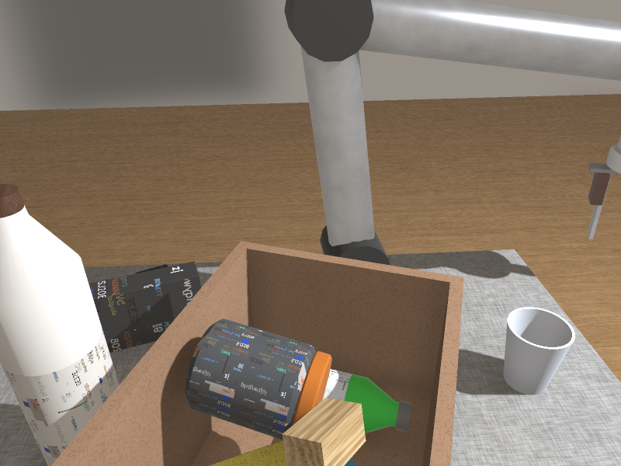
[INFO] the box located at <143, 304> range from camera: 0.641 meters
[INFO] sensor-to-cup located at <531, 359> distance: 0.554 meters
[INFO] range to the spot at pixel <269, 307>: 0.602 meters
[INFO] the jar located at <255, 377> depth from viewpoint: 0.407 meters
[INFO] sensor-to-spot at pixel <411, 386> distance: 0.595 meters
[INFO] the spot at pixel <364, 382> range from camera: 0.525 meters
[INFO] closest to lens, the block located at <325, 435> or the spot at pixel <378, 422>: the block located at <325, 435>
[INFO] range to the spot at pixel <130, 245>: 2.495 meters
